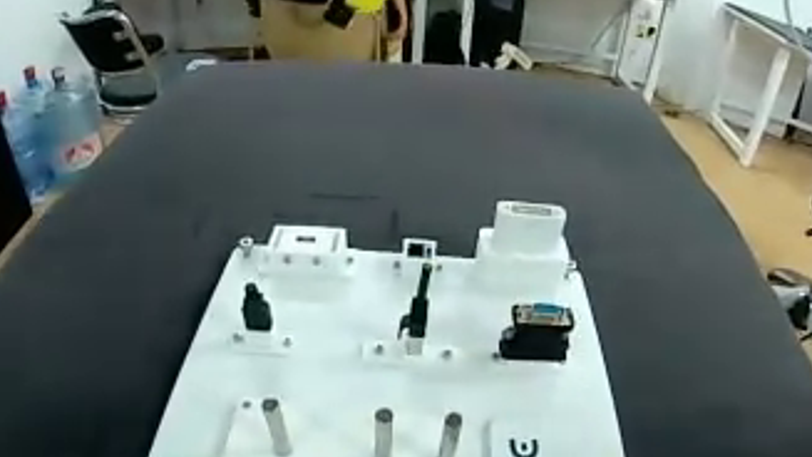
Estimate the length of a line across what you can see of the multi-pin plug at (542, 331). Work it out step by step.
Actual span ≈ 3.7 cm
Endpoints: (505, 329), (570, 334)
Span in the image = √((570 - 505)² + (334 - 329)²) = 65 px
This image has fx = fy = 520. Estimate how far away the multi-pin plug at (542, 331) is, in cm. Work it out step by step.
Distance from the camera = focal length · actual span / span in the image = 520 · 3.7 / 65 = 29.6 cm
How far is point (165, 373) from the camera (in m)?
0.295
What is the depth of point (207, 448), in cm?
25.5
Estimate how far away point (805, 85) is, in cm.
237.4
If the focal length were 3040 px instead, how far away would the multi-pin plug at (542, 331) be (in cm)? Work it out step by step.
Distance from the camera = focal length · actual span / span in the image = 3040 · 3.7 / 65 = 173.0 cm
